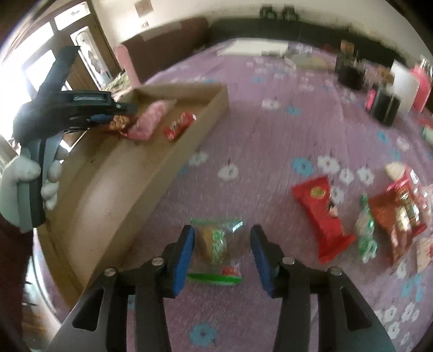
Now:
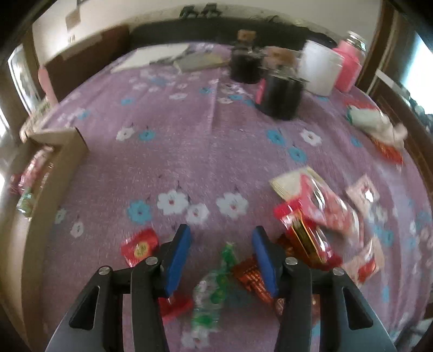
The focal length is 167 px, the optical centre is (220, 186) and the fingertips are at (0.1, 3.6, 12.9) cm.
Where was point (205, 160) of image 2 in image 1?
[345, 141]
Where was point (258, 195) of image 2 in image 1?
[378, 174]
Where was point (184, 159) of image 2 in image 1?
[330, 136]
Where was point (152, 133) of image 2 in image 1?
[298, 110]
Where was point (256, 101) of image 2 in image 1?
[367, 107]
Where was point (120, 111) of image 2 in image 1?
[254, 86]
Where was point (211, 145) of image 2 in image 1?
[347, 132]
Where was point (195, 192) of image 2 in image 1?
[343, 161]
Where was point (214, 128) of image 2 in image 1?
[345, 119]
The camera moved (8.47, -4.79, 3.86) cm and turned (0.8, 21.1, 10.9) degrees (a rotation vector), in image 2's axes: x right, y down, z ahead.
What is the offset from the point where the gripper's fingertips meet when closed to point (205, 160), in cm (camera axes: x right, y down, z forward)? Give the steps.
Match in image 1: (345, 141)
Lens distortion: too large to triangulate
Depth: about 15.5 cm
Right of the camera = (x - centre x) * depth / focal length = (205 - 220) * 15.5 / 167 = -1.4 cm
Down from the camera = (y - centre y) * depth / focal length = (160 - 186) * 15.5 / 167 = -2.4 cm
Offset = (right, down, depth) - fingertips = (-1.4, -2.4, 15.5) - (0.1, 3.6, 12.9) = (-1.5, -6.0, 2.6) cm
Between the fingers? no
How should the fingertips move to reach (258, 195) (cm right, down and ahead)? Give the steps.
Match in image 1: (378, 174)
Lens distortion: too large to triangulate
Depth: about 14.0 cm
Right of the camera = (x - centre x) * depth / focal length = (258 - 220) * 14.0 / 167 = 3.2 cm
Down from the camera = (y - centre y) * depth / focal length = (195 - 186) * 14.0 / 167 = 0.8 cm
Offset = (right, down, depth) - fingertips = (3.2, 0.8, 14.0) - (0.1, 3.6, 12.9) = (3.1, -2.8, 1.1) cm
Between the fingers? no
